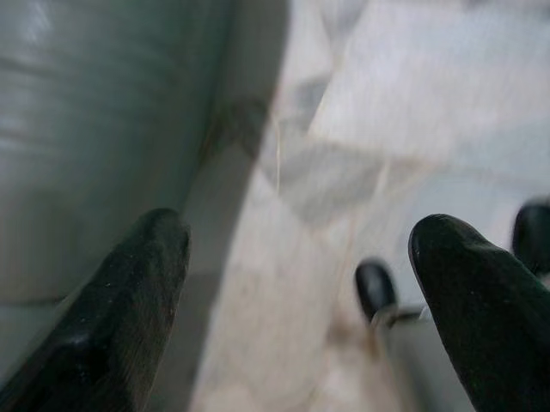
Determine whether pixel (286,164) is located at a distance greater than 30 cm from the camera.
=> Yes
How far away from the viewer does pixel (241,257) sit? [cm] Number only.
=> 71
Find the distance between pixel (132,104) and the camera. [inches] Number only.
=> 13
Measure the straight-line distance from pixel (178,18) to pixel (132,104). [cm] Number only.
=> 10
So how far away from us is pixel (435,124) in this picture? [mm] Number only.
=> 645
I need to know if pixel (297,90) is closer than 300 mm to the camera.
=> No
